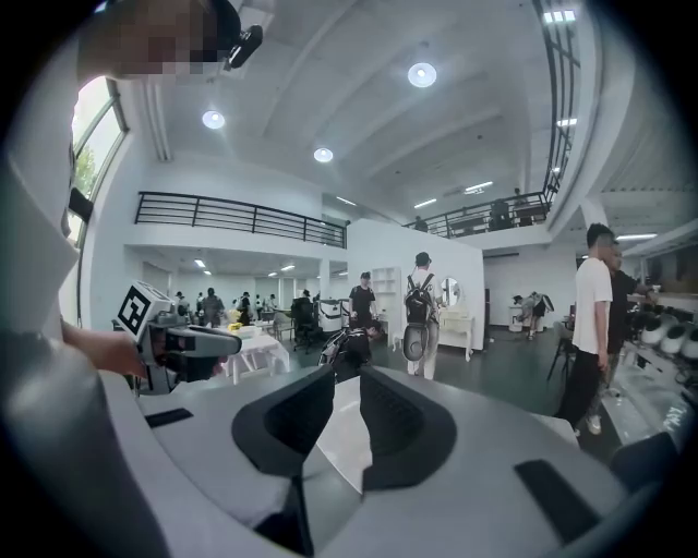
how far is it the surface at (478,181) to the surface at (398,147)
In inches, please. 149.5
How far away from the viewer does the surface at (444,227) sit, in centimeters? 477.3
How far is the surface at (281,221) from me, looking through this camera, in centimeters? 425.8
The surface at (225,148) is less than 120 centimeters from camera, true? nope
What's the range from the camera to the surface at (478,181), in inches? 199.7
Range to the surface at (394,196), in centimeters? 698.6
